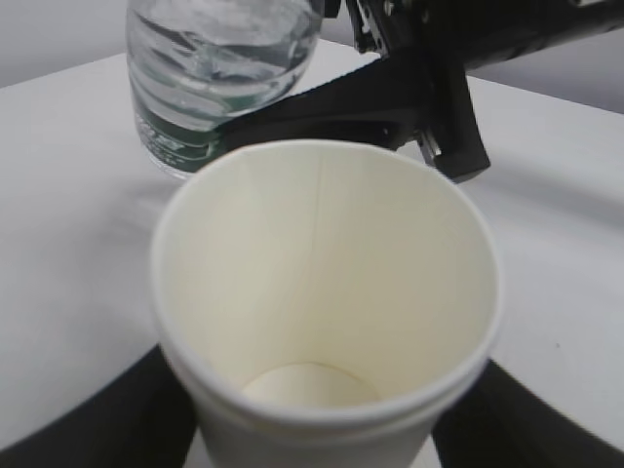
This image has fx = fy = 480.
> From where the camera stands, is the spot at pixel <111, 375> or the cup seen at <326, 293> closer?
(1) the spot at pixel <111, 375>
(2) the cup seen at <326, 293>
(2)
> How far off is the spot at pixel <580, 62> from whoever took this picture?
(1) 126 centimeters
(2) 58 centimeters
(2)
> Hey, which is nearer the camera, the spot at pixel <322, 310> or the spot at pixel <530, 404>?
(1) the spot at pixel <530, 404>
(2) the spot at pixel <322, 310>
(1)
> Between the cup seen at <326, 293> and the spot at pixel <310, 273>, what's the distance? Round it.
1 centimeter.
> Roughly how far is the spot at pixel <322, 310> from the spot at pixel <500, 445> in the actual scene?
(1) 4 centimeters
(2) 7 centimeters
(2)
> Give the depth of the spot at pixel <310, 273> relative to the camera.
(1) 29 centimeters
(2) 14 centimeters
(2)
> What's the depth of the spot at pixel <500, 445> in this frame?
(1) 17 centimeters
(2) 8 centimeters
(2)
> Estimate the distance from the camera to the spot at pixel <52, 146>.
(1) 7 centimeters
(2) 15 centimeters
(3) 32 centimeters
(3)
